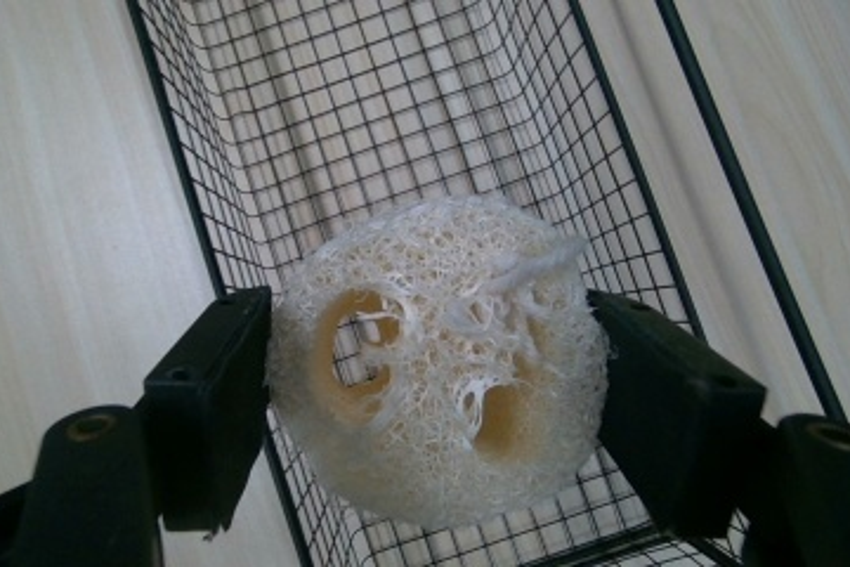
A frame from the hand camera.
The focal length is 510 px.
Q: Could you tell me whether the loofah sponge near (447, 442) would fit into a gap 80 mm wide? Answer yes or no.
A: yes
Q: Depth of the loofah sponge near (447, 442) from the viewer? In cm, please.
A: 8.3
